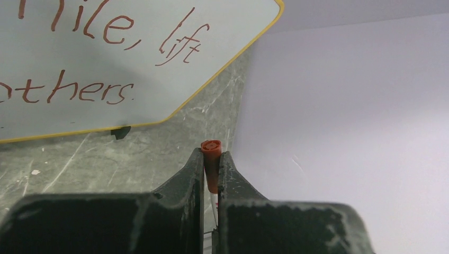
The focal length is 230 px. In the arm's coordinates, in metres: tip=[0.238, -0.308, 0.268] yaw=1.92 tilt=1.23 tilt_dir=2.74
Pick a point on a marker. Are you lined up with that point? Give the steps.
Marker: at (210, 145)
Where the gripper would land if lowered straight down: (44, 130)
Gap right in the image ≈ -0.015 m, after correcting for the viewing angle (in raw pixels, the point is right of the landing spot)
Gap up in the image ≈ 0.010 m, after correcting for the viewing angle (in raw pixels, the point is below the landing spot)
Image right, in the arm's axes = (cos(yaw), sin(yaw)) = (cos(1.92), sin(1.92)) = (-0.342, 0.940)
Image up, in the arm's axes = (-sin(yaw), cos(yaw)) = (-0.940, -0.342)
Move = gap right · image right + gap up · image up = -0.015 · (-0.342, 0.940) + 0.010 · (-0.940, -0.342) = (-0.004, -0.018) m
New position = tip + move = (0.238, -0.308) + (-0.004, -0.018) = (0.234, -0.326) m
Length of the move = √((-0.004)² + (-0.018)²) = 0.018 m
Lined up (within 0.02 m)? 0.018 < 0.02, so yes
